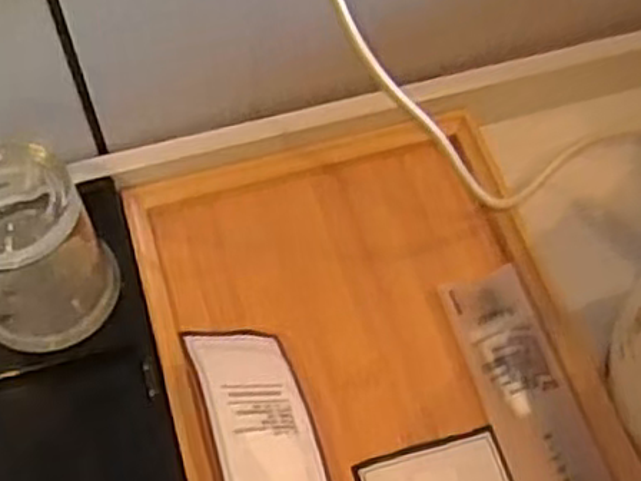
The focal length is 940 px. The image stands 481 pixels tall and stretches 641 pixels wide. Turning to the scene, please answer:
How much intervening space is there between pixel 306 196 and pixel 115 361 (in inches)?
6.01

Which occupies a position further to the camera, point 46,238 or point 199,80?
point 199,80

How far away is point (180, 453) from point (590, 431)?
0.211 m

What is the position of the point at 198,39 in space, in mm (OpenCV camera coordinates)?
(-66, -109, 513)

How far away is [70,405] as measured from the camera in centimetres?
49.4

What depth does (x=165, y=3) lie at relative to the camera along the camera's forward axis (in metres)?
0.485

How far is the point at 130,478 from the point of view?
468 mm

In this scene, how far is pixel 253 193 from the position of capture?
57.1 centimetres

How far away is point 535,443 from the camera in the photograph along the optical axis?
481 mm

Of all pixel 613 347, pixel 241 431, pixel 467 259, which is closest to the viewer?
pixel 241 431

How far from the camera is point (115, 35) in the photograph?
49.2cm

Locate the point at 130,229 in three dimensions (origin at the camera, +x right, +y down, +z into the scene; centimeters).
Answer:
(-11.1, -0.6, 54.7)

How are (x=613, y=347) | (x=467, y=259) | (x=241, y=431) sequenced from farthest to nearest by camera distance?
1. (x=467, y=259)
2. (x=613, y=347)
3. (x=241, y=431)

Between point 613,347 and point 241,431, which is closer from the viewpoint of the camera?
point 241,431

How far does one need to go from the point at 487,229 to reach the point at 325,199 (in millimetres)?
98

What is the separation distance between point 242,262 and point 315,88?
112 millimetres

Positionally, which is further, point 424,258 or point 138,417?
point 424,258

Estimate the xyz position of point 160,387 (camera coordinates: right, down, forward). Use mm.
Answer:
(-84, 77, 491)

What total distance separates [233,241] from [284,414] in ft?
0.450

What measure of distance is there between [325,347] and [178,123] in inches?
6.26

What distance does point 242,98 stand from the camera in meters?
0.556

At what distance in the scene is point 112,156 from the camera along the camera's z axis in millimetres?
553

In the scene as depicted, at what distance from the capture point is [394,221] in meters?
0.563
